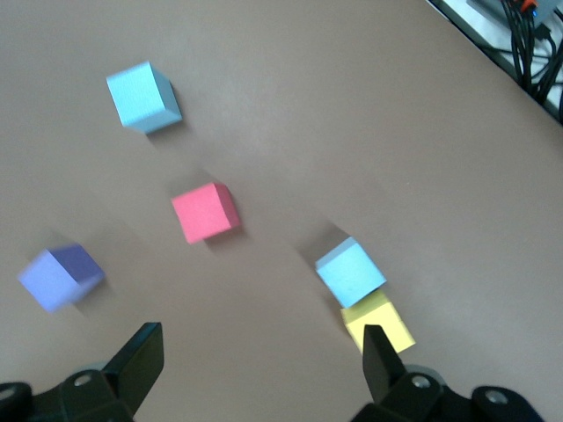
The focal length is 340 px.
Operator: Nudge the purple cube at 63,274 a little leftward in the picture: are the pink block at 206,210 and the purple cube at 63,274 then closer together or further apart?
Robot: further apart
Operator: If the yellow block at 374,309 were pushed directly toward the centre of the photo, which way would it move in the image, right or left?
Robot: left
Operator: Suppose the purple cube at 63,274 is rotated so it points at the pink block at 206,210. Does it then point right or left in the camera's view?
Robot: right
